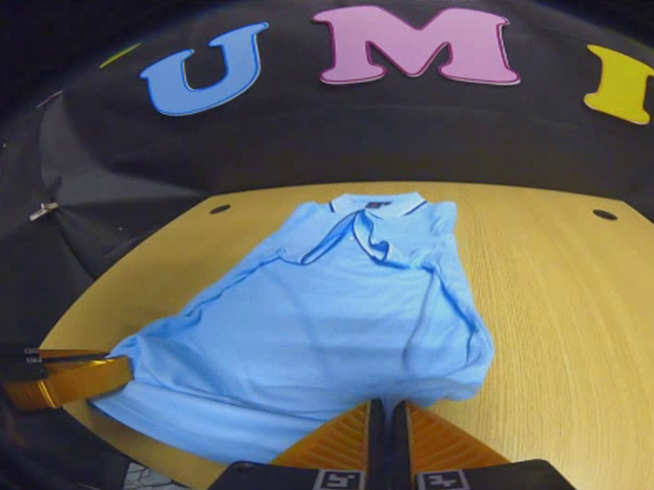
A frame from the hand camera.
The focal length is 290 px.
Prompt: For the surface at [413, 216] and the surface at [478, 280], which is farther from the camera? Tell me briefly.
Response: The farther one is the surface at [413, 216].

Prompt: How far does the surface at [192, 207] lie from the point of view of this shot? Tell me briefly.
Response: It's about 891 mm away.

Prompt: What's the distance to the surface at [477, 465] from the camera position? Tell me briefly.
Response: 54 mm from the camera.

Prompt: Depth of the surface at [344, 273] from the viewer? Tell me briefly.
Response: Around 372 mm.

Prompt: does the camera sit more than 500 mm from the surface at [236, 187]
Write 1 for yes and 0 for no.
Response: 1

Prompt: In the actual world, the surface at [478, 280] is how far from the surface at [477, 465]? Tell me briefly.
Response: 292 mm

